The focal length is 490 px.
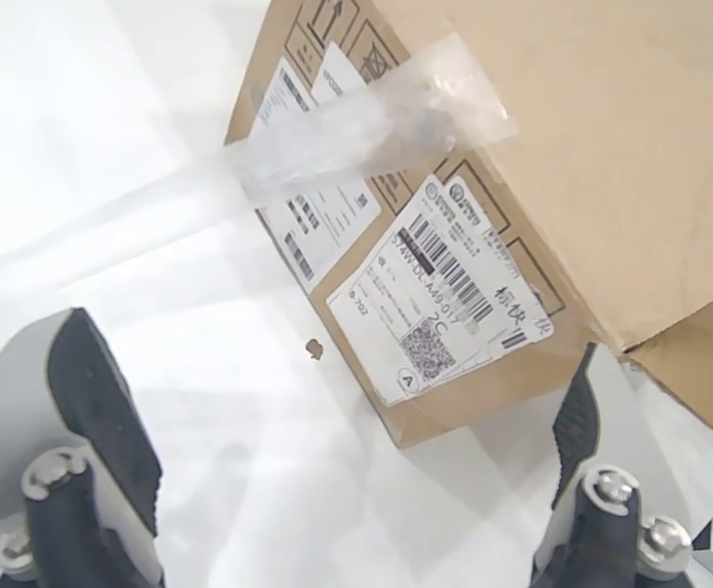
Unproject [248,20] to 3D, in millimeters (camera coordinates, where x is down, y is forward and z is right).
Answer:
(-231, 420, -92)

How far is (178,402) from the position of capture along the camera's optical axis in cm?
25.2

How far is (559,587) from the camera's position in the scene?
0.07m

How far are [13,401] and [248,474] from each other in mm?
187

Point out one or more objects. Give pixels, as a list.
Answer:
- clear plastic wrapper (369,125)

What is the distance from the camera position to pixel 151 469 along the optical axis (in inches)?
4.28

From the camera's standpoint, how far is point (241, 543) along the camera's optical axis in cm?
23.5

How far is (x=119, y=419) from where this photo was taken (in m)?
0.10

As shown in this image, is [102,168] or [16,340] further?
[102,168]

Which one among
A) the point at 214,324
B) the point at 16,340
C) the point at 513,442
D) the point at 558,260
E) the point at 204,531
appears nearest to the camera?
the point at 16,340

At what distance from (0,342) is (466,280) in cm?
22.2

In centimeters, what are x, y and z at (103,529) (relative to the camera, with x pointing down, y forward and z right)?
(3.8, 7.4, -4.1)

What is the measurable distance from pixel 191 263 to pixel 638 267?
0.23 m

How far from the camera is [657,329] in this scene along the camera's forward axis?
0.17 metres

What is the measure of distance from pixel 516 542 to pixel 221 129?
1.131 feet

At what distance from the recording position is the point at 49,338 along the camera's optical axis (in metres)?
0.09

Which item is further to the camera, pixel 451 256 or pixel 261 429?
pixel 261 429

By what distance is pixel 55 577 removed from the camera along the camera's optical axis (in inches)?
2.58
